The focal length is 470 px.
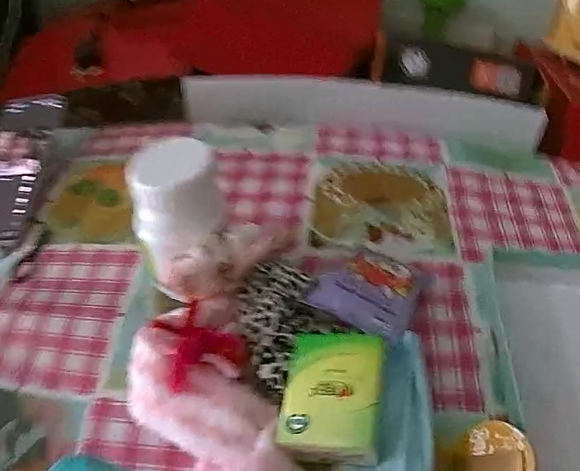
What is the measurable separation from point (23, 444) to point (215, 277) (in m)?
0.163

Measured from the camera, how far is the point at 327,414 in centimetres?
20.3

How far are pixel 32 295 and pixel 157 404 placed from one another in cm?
17.0

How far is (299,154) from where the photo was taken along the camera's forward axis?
43.0cm

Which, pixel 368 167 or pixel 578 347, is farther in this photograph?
pixel 368 167

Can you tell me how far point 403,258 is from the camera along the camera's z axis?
33.7 cm

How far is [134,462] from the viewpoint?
9.20 inches

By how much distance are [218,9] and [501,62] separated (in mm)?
308

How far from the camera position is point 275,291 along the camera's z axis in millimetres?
269

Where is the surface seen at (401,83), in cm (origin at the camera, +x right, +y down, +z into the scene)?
(10.9, -16.7, 47.4)

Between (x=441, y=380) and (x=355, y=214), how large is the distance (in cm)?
15.7

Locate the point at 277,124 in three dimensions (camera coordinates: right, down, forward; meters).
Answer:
(-0.016, -0.114, 0.472)

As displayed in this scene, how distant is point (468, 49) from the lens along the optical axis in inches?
17.96

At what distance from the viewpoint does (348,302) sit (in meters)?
0.264

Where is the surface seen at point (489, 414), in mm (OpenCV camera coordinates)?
(117, 104, 243)

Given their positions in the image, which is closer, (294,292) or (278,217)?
(294,292)

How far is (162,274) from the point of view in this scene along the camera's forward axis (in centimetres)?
29.8

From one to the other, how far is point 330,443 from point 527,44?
0.702 metres

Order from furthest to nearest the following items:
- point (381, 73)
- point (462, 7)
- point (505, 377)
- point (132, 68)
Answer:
point (462, 7) → point (132, 68) → point (381, 73) → point (505, 377)

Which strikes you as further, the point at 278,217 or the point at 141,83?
the point at 141,83

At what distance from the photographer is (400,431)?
205 mm

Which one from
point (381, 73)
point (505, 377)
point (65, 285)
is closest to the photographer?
point (505, 377)

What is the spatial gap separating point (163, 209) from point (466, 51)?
370 mm
